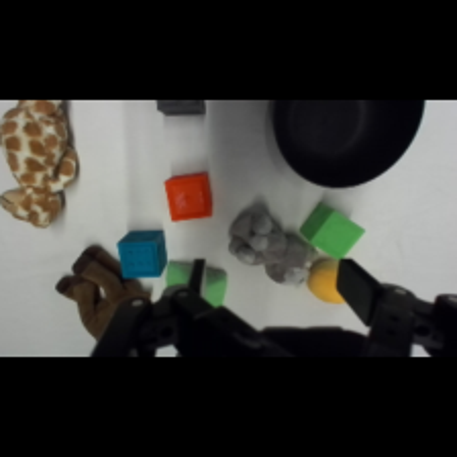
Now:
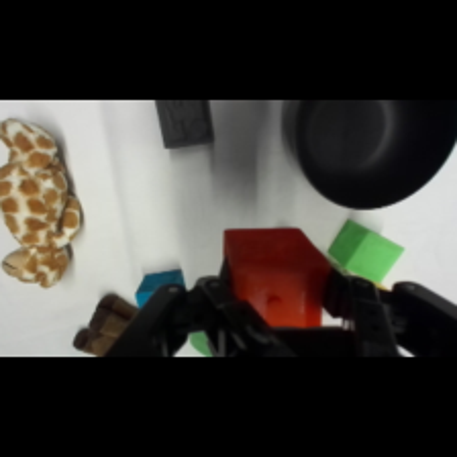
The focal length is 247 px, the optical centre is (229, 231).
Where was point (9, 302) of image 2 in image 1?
[1, 242]
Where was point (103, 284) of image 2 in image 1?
[89, 235]
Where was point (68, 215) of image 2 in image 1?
[65, 163]
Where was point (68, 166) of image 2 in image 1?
[70, 119]
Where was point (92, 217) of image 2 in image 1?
[87, 170]
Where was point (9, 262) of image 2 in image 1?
[6, 197]
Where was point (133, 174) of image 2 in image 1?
[129, 135]
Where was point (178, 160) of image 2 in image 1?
[172, 126]
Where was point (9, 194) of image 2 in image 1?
[13, 133]
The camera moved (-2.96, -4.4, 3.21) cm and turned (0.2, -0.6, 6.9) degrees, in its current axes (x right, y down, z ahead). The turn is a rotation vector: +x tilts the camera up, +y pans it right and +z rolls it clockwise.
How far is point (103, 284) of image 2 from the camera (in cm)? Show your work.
Same point in image 1: (89, 235)
Lens distortion: small
Without the rotation = (89, 235) rotated by (-0.2, 0.6, -6.9) degrees = (94, 252)
Parallax in y = 252 − 284 = -32 px
Pixels from centre = 252 − 231 = 21 px
Depth = (focal length × move down − pixels from centre × move ahead) ÷ parallax = (247 × (-4.4) − 21 × 3.21) ÷ (-32) = (-1086.8 − 67.41) ÷ (-32) = -1154.21 ÷ (-32) = 36.1 cm
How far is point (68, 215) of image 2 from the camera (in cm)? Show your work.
Same point in image 1: (65, 163)
Lens distortion: small
Without the rotation = (65, 163) rotated by (-0.2, 0.6, -6.9) degrees = (62, 184)
Parallax in y = 184 − 215 = -31 px
Pixels from centre = 184 − 231 = -47 px
Depth = (focal length × move down − pixels from centre × move ahead) ÷ parallax = (247 × (-4.4) − (-47) × 3.21) ÷ (-31) = (-1086.8 − (-150.87)) ÷ (-31) = -935.93 ÷ (-31) = 30.2 cm
